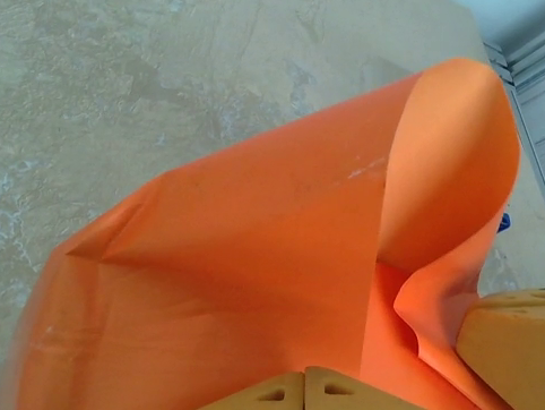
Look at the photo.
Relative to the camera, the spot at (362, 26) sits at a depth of 47 centimetres.
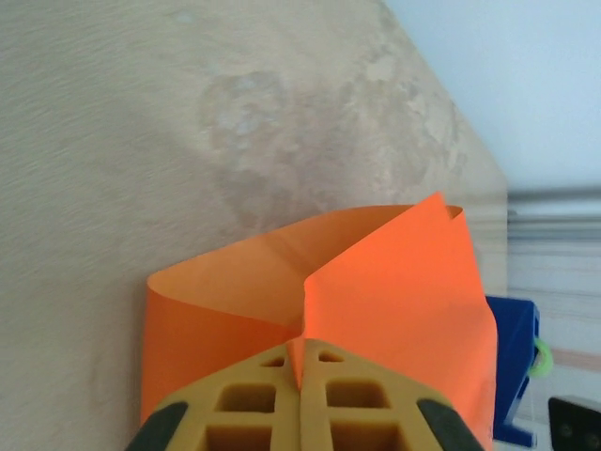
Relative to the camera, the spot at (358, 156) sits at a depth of 24 centimetres.
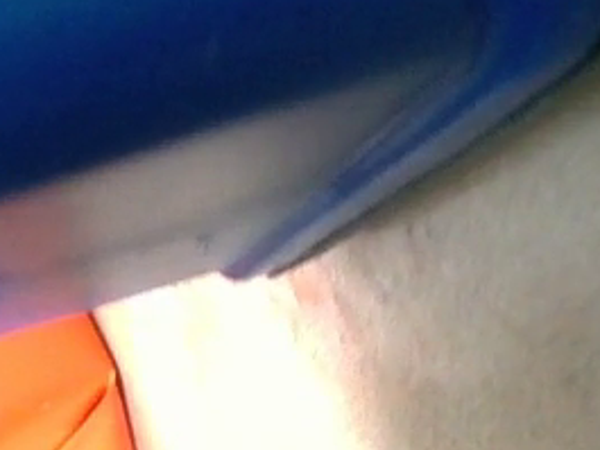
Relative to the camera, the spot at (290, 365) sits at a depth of 12 centimetres.
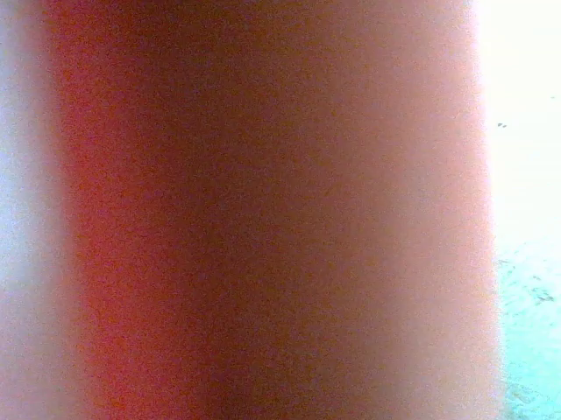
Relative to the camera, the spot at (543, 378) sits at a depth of 6 centimetres.
